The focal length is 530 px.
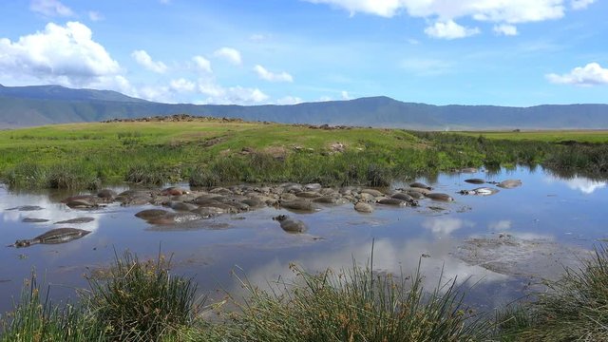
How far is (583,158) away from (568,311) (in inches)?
1235

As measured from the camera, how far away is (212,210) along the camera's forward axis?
1692 cm

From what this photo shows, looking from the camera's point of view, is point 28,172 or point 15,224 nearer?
point 15,224

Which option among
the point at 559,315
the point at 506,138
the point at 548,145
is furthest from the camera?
the point at 506,138

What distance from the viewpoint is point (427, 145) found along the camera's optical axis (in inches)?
1569

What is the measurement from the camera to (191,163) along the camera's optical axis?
29.4 m

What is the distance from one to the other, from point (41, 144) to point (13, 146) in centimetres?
171

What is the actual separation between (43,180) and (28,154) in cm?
1044

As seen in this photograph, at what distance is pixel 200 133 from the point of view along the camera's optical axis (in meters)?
42.0

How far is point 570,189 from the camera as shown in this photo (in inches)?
968

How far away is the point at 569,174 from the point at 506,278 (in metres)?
23.8

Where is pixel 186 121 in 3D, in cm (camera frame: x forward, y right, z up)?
(5850, -1304, 554)

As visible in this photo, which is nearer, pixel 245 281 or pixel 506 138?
pixel 245 281

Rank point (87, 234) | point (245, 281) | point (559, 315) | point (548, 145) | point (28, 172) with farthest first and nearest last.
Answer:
point (548, 145)
point (28, 172)
point (87, 234)
point (245, 281)
point (559, 315)

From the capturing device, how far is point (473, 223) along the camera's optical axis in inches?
635

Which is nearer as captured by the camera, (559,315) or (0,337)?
(0,337)

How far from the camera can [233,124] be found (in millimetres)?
51969

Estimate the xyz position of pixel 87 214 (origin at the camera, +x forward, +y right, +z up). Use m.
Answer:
(16.81, -6.91, -1.38)

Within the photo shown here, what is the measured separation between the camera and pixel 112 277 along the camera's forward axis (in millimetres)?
6805

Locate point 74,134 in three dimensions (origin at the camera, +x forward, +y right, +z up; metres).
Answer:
(45.41, -19.80, 3.16)

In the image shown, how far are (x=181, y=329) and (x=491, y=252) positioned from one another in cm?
886

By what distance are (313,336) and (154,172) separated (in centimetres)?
2232

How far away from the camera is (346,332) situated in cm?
462
